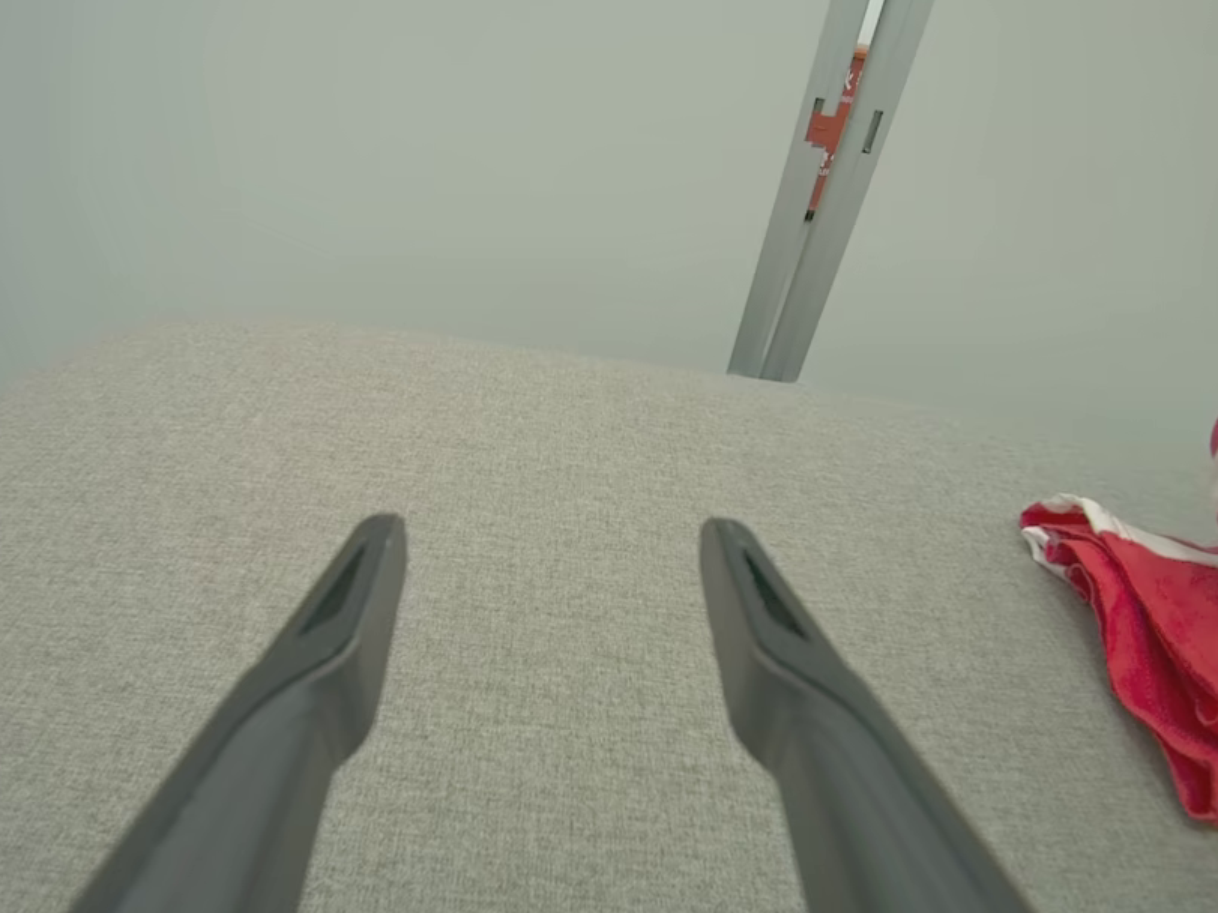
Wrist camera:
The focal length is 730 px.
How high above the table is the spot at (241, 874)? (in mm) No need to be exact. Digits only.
121
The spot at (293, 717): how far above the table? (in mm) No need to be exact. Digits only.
122
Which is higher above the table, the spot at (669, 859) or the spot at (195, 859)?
spot at (195, 859)
